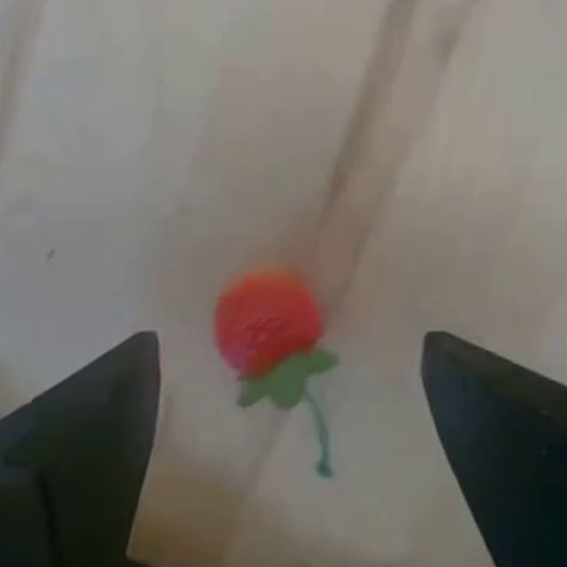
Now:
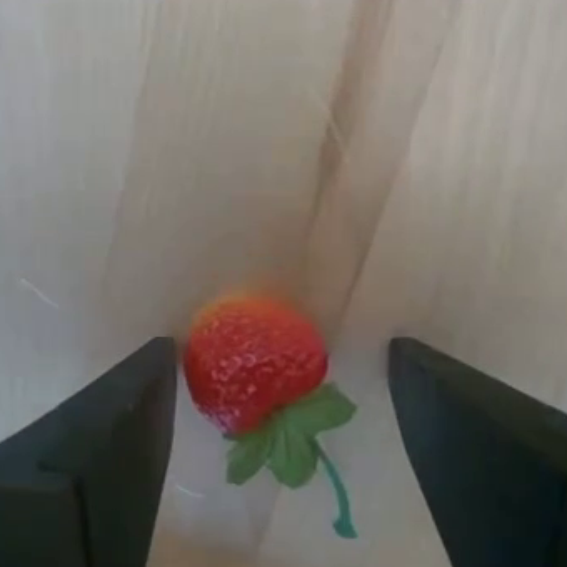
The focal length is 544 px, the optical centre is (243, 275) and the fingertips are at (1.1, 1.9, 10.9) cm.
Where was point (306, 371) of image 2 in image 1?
[306, 331]
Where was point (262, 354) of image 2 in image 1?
[273, 313]
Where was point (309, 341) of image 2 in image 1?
[310, 308]
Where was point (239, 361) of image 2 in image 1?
[254, 316]
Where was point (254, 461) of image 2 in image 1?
[257, 394]
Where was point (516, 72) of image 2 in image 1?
[484, 125]
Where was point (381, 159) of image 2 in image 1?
[378, 179]
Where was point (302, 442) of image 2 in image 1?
[294, 384]
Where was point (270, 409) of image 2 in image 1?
[275, 356]
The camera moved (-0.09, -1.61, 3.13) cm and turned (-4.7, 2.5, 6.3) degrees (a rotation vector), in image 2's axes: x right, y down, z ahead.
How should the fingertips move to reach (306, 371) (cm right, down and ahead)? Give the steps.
In image 1: (306, 331)
Lens distortion: small
Corrected for the turn = (306, 331) rotated by (4.7, -2.5, -6.3) degrees = (285, 280)
Disparity in y = 280 - 371 = -91 px
Pixels from centre = 280 - 275 = 5 px
Depth = (focal length * move down - pixels from centre * move ahead) / disparity = (544 * (-1.61) - 5 * 3.13) / (-91) = (-875.84 - 15.65) / (-91) = -891.49 / (-91) = 9.8 cm
Right of the camera = (x - centre x) * depth / focal length = (306 - 243) * 9.8 / 544 = 1.1 cm
Down from the camera = (y - centre y) * depth / focal length = (371 - 275) * 9.8 / 544 = 1.7 cm
Offset = (right, down, depth) - fingertips = (1.1, 1.7, 9.8) - (1.1, 1.9, 10.9) = (0.0, -0.2, -1.1) cm
Would closing now pinch that exact spot? yes
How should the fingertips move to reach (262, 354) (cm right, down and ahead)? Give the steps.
In image 1: (273, 313)
Lens distortion: small
Corrected for the turn = (273, 313) rotated by (4.7, -2.5, -6.3) degrees = (251, 266)
Disparity in y = 266 - 354 = -88 px
Pixels from centre = 266 - 275 = -9 px
Depth = (focal length * move down - pixels from centre * move ahead) / disparity = (544 * (-1.61) - (-9) * 3.13) / (-88) = (-875.84 - (-28.17)) / (-88) = -847.67 / (-88) = 9.6 cm
Right of the camera = (x - centre x) * depth / focal length = (262 - 243) * 9.6 / 544 = 0.3 cm
Down from the camera = (y - centre y) * depth / focal length = (354 - 275) * 9.6 / 544 = 1.4 cm
Offset = (right, down, depth) - fingertips = (0.3, 1.4, 9.6) - (1.1, 1.9, 10.9) = (-0.8, -0.5, -1.3) cm
Would closing now pinch that exact spot? yes
